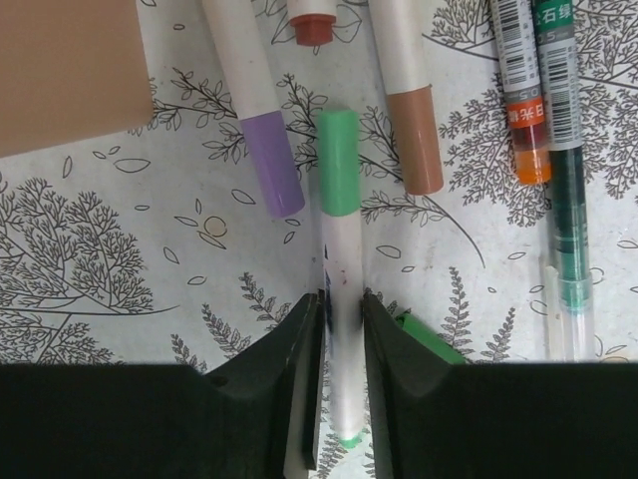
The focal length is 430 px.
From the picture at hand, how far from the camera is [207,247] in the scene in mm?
148

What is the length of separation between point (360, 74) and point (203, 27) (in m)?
0.046

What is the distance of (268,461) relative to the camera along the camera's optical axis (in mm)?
63

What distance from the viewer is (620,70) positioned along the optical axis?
0.396 ft

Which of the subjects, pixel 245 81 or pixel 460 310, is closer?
pixel 245 81

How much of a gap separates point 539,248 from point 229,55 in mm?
115

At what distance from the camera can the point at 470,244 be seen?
0.465 ft

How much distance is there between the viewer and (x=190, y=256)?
0.490 feet

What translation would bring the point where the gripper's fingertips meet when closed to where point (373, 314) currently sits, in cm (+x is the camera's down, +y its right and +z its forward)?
(0.0, 0.7, -3.2)

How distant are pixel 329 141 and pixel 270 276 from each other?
0.053 meters

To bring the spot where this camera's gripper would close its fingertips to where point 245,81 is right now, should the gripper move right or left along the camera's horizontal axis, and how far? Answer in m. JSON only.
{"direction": "left", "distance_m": 0.028}

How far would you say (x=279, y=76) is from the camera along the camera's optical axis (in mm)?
128

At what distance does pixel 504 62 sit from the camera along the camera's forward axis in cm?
11.7

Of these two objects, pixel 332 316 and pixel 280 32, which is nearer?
pixel 280 32

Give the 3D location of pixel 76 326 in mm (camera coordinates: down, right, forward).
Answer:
(32, -88, 161)

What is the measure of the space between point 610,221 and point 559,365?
13.0cm

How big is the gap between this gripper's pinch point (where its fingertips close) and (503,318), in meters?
0.059

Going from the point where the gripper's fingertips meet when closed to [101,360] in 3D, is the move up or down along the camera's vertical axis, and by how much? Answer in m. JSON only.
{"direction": "down", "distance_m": 0.025}

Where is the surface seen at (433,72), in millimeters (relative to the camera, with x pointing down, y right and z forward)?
(-49, 34, 125)

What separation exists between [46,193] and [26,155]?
0.042 feet

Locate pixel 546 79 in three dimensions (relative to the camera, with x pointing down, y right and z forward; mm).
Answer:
(-45, 65, 117)

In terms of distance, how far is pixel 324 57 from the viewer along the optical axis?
125 millimetres

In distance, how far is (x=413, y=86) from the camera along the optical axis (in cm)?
11.7
